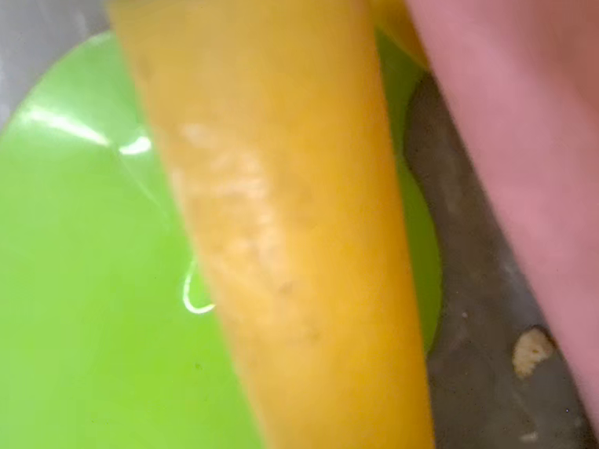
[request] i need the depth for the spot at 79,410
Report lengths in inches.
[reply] 3.9
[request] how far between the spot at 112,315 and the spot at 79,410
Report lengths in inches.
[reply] 0.7
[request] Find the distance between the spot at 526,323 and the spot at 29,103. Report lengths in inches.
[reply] 3.5
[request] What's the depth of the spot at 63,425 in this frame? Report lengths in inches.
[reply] 4.0
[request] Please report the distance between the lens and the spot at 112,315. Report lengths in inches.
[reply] 3.8
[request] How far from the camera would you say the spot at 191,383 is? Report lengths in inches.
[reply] 3.8
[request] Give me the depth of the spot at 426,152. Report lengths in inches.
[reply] 3.4
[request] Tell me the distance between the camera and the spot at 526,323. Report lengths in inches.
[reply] 3.4
